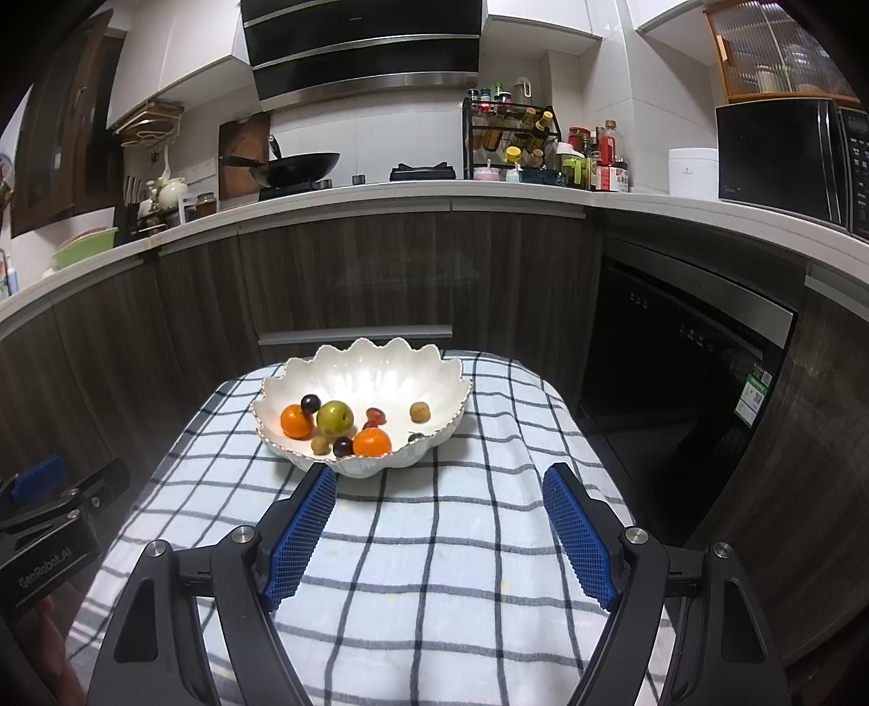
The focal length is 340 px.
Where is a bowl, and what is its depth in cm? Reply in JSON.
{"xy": [394, 376], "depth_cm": 52.4}
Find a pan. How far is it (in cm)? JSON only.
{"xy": [294, 170], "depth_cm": 84.0}
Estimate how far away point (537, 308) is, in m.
0.88
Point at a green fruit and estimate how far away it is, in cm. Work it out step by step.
Location: (333, 417)
Opposite edges: (316, 418), (353, 418)
Size in pixels = 353 - 316 = 37 px
Physical size ≈ 4.7 cm
Depth = focal length · physical size / size in pixels = 340 · 4.7 / 37 = 43.2 cm
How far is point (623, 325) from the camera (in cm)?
70.6
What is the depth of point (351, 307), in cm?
87.5
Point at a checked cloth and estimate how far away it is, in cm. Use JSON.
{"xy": [439, 589], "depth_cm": 23.9}
